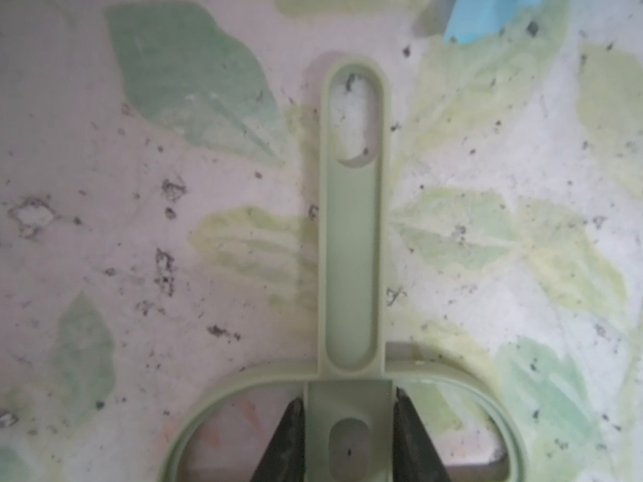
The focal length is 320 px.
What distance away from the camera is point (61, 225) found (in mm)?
94

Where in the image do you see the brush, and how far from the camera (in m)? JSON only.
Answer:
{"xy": [352, 258], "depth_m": 0.089}

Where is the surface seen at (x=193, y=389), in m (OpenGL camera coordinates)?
(-0.037, -0.041, -0.099)

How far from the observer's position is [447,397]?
97 mm

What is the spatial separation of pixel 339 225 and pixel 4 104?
9.1cm

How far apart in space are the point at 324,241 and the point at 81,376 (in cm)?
7.9

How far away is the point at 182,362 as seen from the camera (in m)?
0.098

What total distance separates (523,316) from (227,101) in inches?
4.05

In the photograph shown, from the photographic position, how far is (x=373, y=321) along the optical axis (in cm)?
9.0

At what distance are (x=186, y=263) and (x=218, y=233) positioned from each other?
1.2 centimetres

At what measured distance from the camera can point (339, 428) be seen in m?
0.097

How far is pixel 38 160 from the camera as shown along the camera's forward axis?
9.2cm

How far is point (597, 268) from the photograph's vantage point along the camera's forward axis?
90 mm

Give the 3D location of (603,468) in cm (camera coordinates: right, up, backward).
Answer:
(9.3, -7.0, -9.9)

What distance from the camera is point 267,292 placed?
9.5 cm
